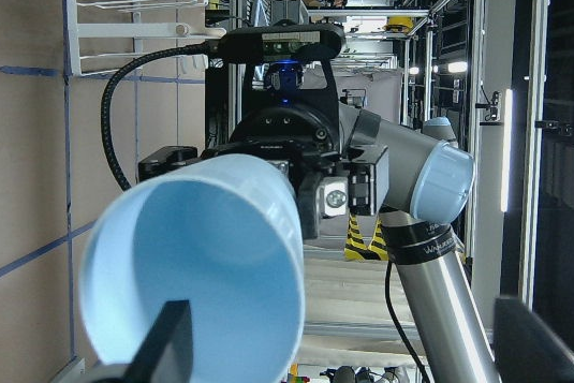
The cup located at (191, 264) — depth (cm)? 21.8
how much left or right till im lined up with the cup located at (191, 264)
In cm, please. left: 6.3
